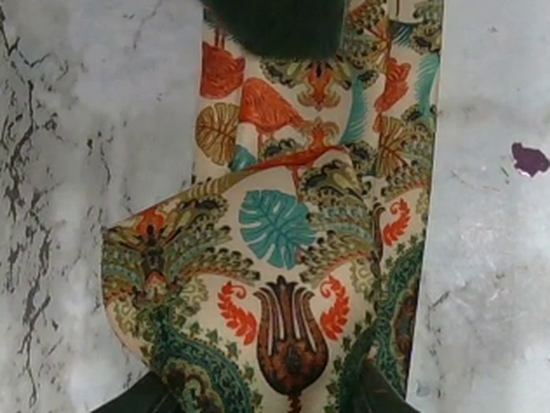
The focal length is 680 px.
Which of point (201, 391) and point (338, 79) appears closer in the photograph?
point (201, 391)

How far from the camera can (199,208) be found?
12.2cm

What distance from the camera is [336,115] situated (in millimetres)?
156

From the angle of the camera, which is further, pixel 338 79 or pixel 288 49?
pixel 338 79

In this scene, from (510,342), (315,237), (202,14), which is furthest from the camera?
(202,14)

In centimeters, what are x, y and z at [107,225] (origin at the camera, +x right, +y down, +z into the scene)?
(-3.9, 0.5, 16.0)

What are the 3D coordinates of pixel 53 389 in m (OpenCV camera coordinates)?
(-0.050, 0.041, 0.151)

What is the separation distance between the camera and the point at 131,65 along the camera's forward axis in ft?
0.559

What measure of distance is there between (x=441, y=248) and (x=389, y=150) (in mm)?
26

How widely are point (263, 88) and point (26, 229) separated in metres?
0.064

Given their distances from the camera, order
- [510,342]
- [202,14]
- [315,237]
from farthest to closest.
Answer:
[202,14]
[510,342]
[315,237]

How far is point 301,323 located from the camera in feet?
0.359

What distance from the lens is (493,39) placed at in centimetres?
17.1

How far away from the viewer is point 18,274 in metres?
0.158

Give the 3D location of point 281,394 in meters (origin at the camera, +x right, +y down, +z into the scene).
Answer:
(0.001, 0.030, 0.107)

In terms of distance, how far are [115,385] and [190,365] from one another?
5.2cm

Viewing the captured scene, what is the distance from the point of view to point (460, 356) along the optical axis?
15.2 centimetres

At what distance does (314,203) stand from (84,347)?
6.9 centimetres

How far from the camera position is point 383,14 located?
0.161 m

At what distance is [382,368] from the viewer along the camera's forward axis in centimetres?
13.4

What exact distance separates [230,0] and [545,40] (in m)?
0.113

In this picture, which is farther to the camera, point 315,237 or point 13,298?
point 13,298
